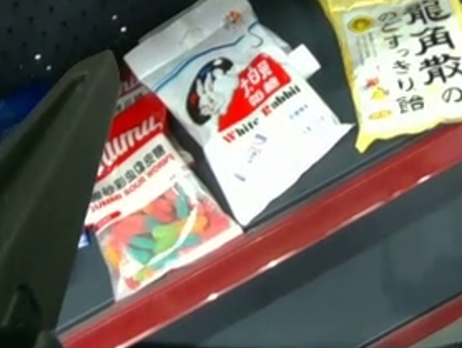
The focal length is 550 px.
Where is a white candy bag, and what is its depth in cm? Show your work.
Location: (213, 64)
Endpoints: (191, 134), (289, 60)
Size in the image = √((289 - 191)² + (134 - 60)²) = 123 px
True size ≈ 11.9 cm
Distance from the camera = focal length × true size / size in the image = 550 × 11.9 / 123 = 53.2 cm
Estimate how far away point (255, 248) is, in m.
0.498
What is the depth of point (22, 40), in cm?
59.5
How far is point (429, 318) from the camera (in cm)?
79.2
